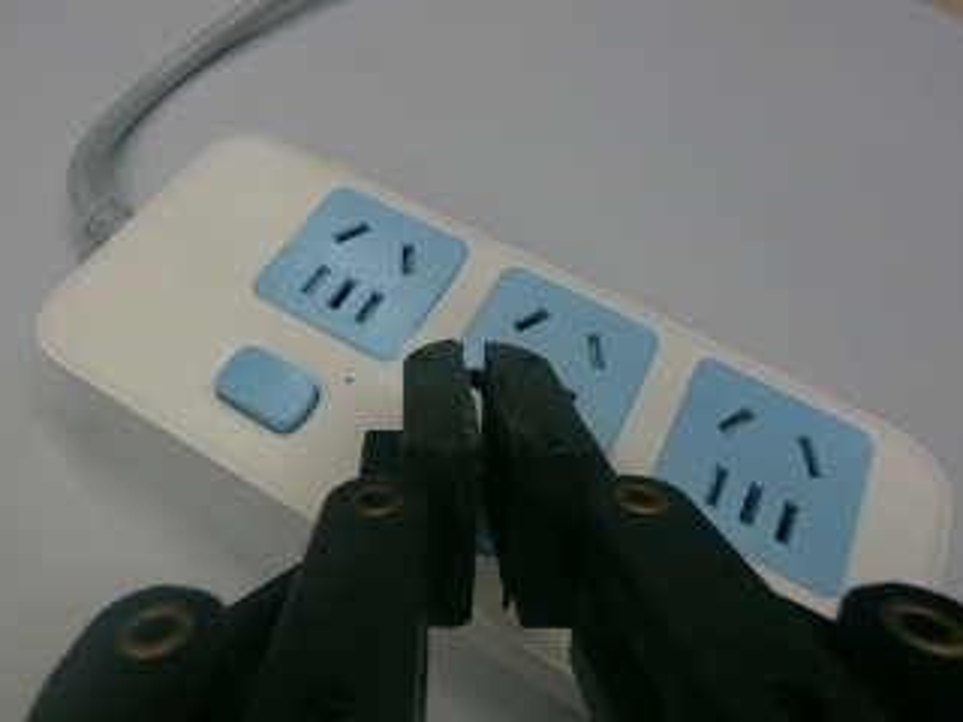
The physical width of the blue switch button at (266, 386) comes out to 1.2 centimeters.
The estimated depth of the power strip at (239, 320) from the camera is 12.7 centimeters.
